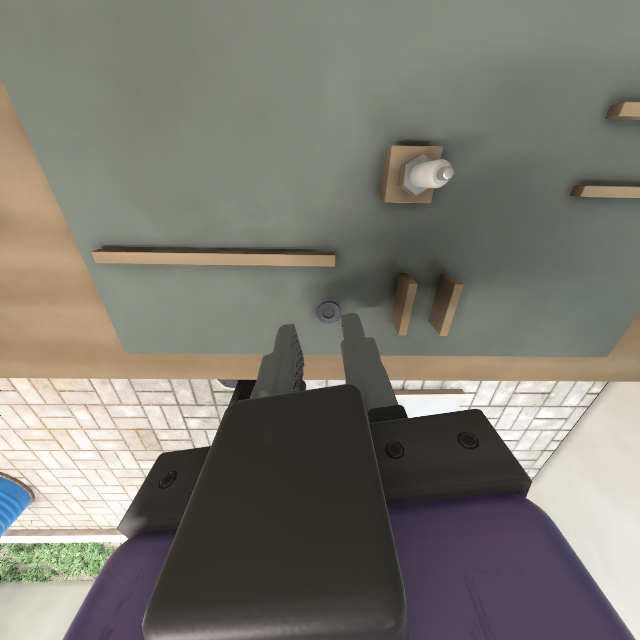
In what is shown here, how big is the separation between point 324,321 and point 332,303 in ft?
0.06

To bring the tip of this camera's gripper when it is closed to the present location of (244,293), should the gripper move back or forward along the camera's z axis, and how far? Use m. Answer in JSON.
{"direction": "forward", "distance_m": 0.027}

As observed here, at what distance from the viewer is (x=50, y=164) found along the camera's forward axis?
0.14 m

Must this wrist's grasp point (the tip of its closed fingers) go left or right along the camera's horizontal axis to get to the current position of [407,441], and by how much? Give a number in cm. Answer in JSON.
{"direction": "right", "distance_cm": 2.1}

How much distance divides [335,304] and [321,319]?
17mm

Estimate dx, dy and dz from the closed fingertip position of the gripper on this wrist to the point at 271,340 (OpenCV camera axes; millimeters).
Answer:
(-41, 6, 48)

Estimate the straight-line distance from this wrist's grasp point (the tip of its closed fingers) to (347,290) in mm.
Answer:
47

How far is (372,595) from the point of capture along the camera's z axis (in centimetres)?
2.7

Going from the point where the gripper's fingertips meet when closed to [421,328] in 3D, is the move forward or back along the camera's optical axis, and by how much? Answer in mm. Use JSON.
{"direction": "forward", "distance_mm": 44}

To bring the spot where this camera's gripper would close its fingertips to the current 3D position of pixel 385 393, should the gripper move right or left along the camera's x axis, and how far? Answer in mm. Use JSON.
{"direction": "right", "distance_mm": 23}

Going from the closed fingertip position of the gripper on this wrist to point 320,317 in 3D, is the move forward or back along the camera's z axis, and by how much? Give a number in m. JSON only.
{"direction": "forward", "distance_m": 0.036}

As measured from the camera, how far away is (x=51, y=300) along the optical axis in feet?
0.64

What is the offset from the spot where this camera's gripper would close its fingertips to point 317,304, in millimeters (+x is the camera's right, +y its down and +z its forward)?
(-3, -23, 32)

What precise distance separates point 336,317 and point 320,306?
0.052 feet

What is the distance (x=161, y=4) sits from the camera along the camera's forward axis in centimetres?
11.4

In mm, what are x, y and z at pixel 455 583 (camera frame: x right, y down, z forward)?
(22, 43, 40)

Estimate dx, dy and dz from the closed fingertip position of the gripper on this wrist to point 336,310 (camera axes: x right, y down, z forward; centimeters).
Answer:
(1.2, -1.8, 3.3)

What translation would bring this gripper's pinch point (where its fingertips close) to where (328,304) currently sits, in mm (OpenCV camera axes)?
(5, -23, 30)

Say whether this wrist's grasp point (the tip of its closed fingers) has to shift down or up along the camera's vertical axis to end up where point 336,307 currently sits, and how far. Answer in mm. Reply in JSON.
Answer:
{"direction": "up", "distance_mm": 21}

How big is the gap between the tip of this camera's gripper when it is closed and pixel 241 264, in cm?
7.3
